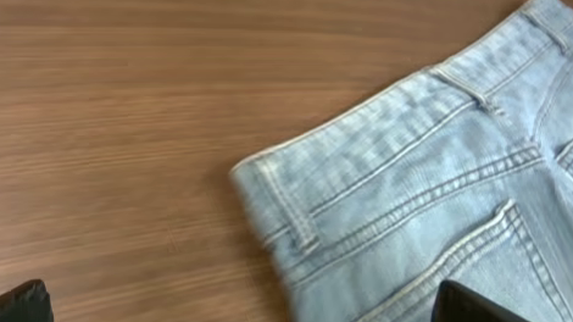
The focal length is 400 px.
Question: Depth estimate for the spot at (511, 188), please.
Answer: 278 millimeters

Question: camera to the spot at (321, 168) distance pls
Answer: 222 millimeters

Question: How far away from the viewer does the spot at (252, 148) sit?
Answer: 218 millimeters

